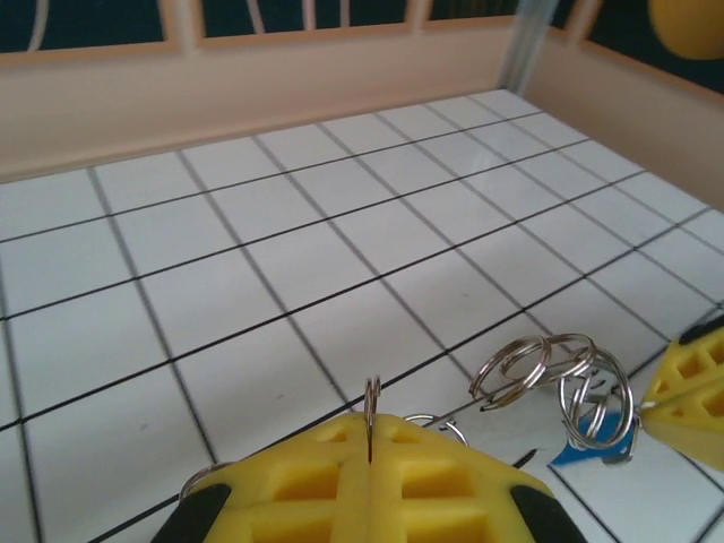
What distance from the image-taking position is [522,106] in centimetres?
77.7

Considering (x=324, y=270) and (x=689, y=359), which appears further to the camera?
(x=324, y=270)

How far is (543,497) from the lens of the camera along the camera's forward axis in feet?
0.201

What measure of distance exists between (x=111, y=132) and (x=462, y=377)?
49.5 centimetres

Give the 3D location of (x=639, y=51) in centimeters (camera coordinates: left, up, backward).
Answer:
(-43.0, 34.2, -68.0)

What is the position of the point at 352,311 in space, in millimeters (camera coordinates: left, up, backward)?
(7, -34, -402)

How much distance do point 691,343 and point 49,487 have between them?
0.361 metres

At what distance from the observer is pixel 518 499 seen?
6.0 cm

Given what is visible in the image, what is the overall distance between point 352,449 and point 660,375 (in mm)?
184

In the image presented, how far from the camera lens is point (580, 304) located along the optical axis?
0.441 m

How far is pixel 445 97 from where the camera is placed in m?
0.820

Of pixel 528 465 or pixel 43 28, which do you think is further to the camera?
pixel 43 28

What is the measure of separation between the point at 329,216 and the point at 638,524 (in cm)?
37.5

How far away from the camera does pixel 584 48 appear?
29.39 inches

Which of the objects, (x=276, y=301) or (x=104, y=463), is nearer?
(x=104, y=463)

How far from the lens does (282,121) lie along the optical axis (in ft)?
2.166

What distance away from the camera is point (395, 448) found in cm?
7.5
